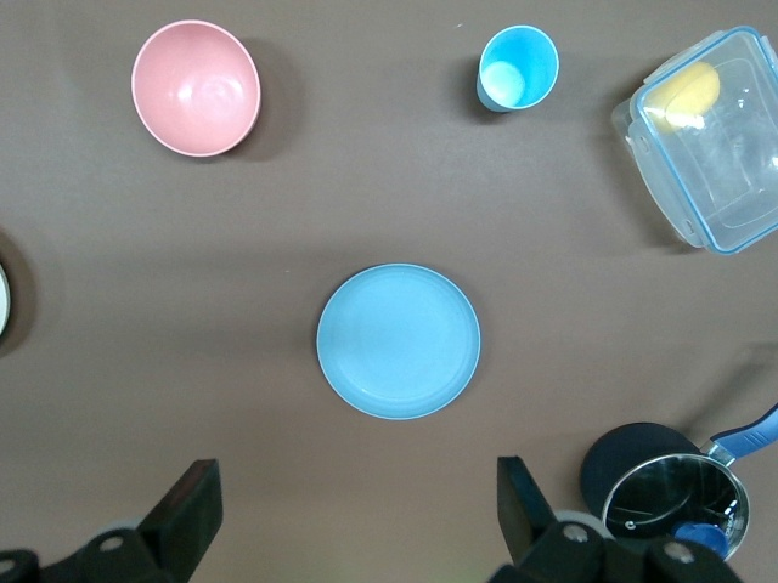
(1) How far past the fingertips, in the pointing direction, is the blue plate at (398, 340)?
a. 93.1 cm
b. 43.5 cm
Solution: b
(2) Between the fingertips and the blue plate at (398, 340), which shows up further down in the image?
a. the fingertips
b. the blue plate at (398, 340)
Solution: a
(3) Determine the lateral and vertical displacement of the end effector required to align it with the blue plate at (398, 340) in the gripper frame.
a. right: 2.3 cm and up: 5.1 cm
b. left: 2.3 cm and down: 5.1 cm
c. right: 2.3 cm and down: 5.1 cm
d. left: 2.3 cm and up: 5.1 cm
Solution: c
